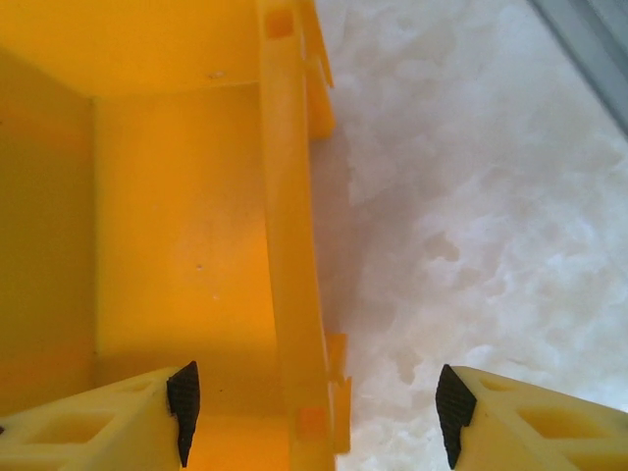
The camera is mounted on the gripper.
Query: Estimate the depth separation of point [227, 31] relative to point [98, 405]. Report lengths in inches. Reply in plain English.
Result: The offset in depth of point [227, 31] relative to point [98, 405] is 2.5 in.
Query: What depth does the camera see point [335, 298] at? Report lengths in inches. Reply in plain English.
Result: Seen from the camera, point [335, 298] lies at a depth of 6.3 in.
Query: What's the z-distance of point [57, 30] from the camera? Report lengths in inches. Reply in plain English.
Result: By my estimate, point [57, 30] is 5.0 in from the camera.
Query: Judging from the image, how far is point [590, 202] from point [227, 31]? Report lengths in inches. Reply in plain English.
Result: The straight-line distance between point [590, 202] and point [227, 31] is 5.9 in.
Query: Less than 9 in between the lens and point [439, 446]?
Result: yes
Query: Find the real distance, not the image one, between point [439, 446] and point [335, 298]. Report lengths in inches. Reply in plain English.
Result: The distance separating point [439, 446] and point [335, 298] is roughly 2.8 in.
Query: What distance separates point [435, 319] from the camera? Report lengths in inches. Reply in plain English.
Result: Looking through the camera, point [435, 319] is about 6.1 in away.
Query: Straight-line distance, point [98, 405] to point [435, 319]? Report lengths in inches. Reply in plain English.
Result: Straight-line distance, point [98, 405] to point [435, 319]: 4.8 in.
